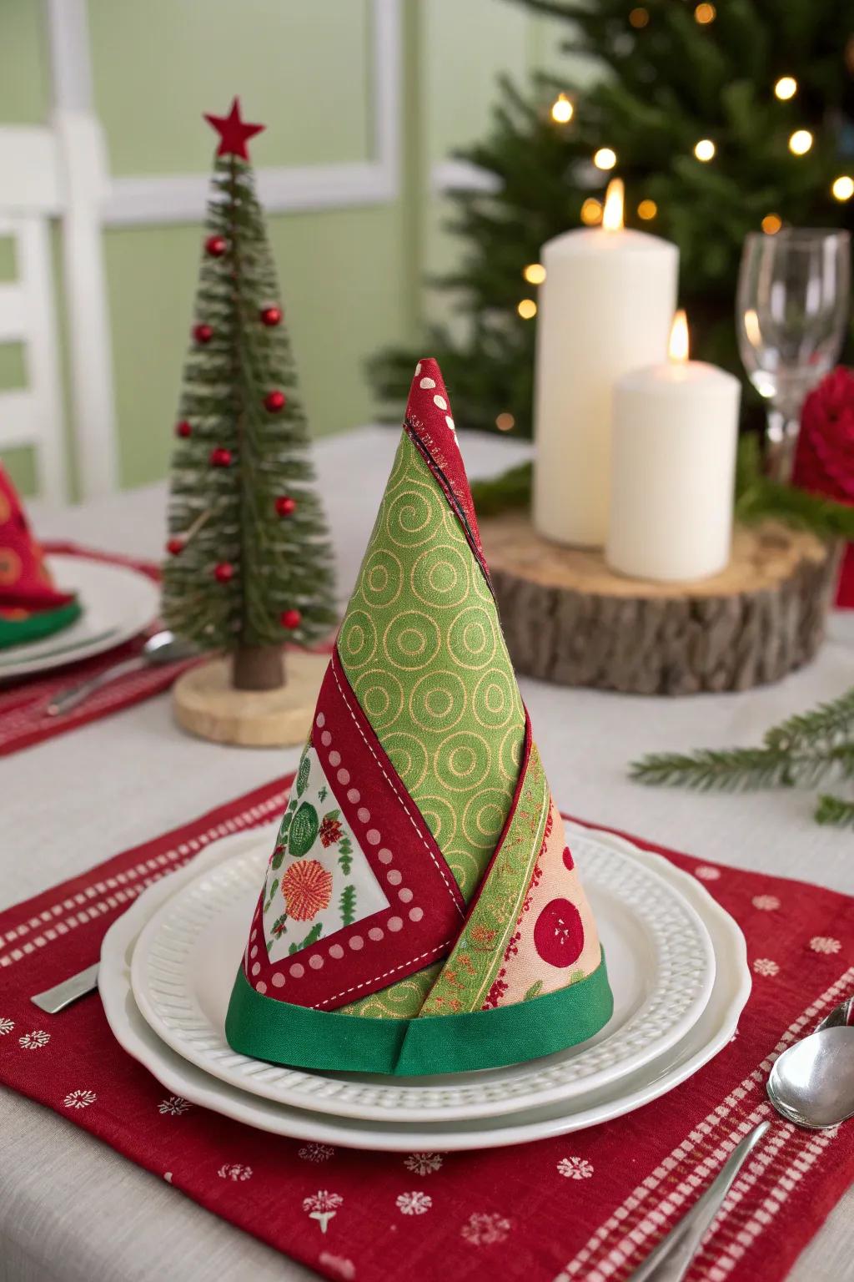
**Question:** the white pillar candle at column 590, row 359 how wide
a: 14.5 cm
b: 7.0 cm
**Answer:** b: 7.0 cm

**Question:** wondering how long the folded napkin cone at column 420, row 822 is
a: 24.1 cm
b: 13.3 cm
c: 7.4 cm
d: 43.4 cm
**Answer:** a: 24.1 cm

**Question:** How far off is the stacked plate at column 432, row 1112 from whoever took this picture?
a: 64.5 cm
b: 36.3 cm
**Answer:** a: 64.5 cm

